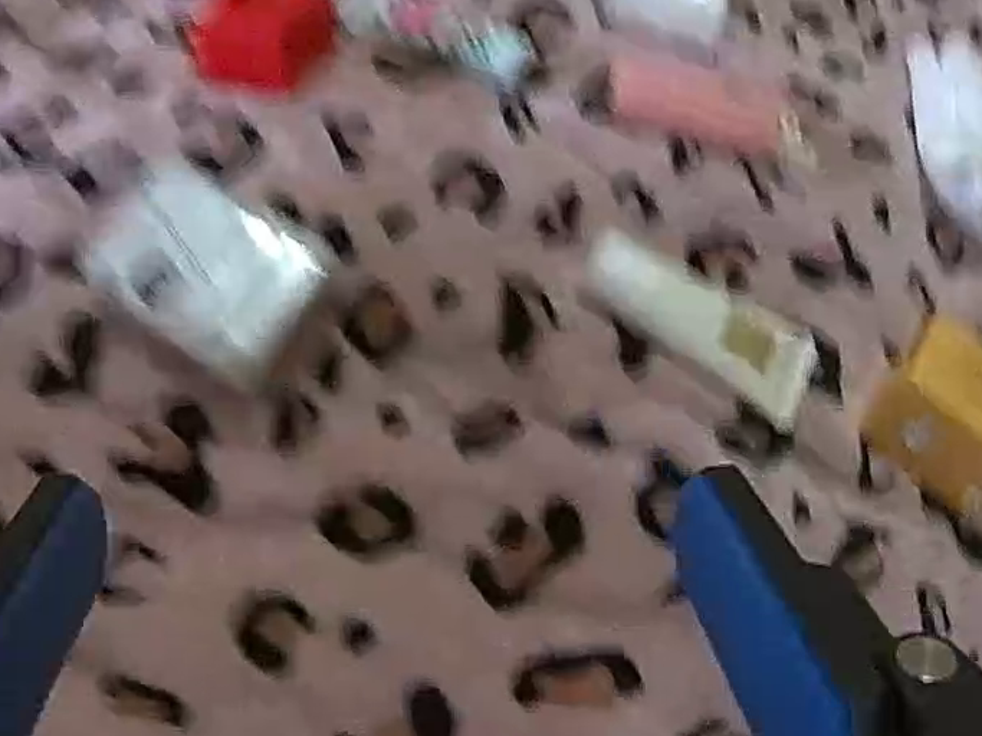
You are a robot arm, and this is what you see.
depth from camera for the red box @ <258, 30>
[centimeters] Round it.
It's 39 centimeters away.
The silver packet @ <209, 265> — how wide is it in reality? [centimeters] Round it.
The silver packet @ <209, 265>: about 6 centimeters.
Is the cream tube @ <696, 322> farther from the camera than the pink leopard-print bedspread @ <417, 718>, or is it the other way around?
The more distant is the cream tube.
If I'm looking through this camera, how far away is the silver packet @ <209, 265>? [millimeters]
Maybe 318 millimeters.
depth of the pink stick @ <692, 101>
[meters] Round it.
It's about 0.40 meters away.
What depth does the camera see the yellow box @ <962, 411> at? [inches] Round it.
It's roughly 11 inches from the lens.
